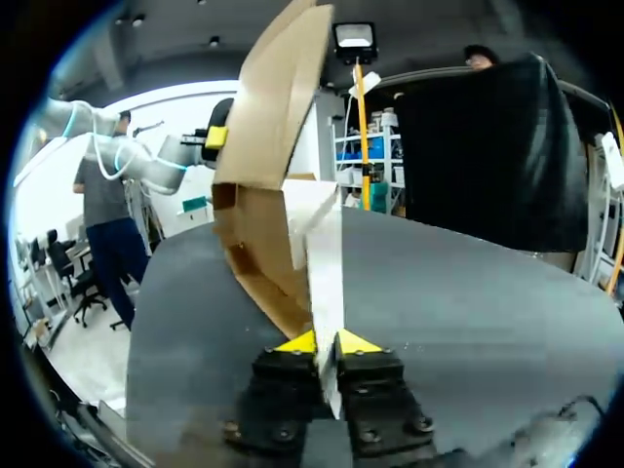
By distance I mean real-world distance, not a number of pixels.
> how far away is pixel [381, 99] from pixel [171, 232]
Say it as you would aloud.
Four hundred four centimetres.
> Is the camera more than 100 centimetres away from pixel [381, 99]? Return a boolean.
True
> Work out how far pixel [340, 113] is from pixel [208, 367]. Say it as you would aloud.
Four hundred twenty-six centimetres.
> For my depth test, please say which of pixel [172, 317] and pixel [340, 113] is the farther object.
Pixel [340, 113].
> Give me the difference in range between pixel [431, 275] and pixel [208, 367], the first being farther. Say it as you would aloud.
Fourteen centimetres.
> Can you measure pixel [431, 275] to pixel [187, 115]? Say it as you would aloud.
Three hundred forty-seven centimetres.
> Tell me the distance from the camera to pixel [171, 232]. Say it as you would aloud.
Two hundred thirty-four centimetres.
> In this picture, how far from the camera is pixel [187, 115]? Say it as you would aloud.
Two hundred centimetres.
